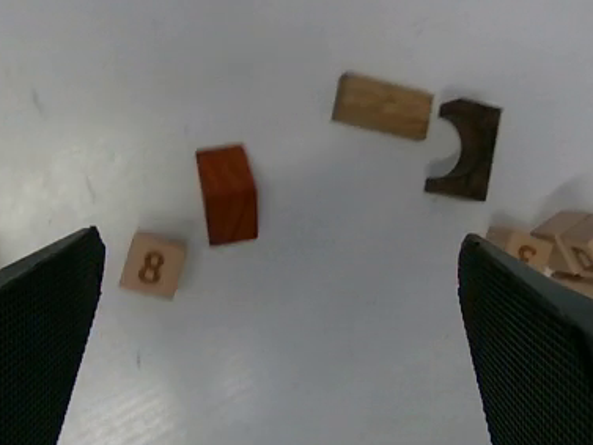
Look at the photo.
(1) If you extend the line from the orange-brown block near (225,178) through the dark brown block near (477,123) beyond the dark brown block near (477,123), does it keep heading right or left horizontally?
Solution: Right.
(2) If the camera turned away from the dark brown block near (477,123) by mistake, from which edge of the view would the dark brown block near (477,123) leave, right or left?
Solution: Right.
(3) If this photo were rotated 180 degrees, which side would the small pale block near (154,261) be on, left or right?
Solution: Right.
